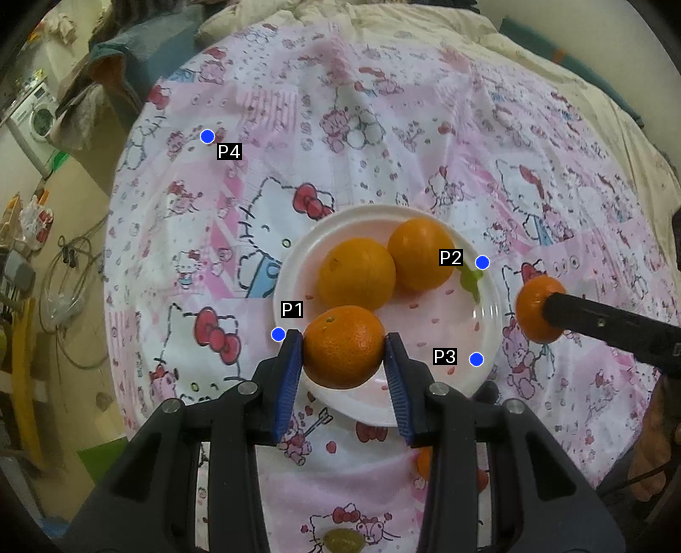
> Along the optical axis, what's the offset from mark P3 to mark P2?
around 3.5 centimeters
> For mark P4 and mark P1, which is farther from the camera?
mark P4
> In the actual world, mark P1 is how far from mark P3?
around 16.5 centimeters
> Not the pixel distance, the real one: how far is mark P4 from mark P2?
around 35.4 centimeters
